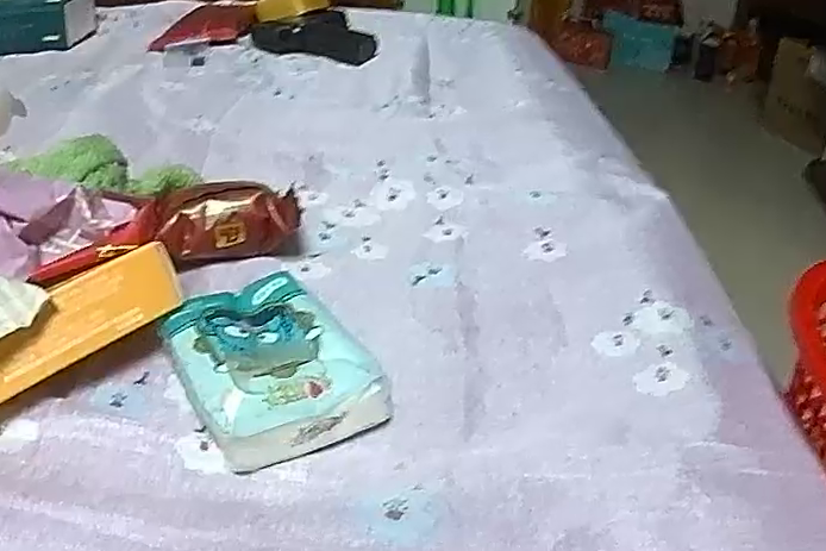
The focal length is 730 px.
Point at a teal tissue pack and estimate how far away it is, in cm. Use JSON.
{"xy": [281, 371], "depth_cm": 22.3}
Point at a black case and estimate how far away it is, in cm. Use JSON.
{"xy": [311, 38], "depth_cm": 60.0}
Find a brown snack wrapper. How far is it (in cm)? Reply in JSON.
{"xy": [227, 223], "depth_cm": 29.8}
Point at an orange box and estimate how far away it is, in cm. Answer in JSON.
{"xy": [55, 348], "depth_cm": 22.4}
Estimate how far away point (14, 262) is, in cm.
22.7
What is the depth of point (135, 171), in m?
0.393
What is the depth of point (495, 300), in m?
0.294
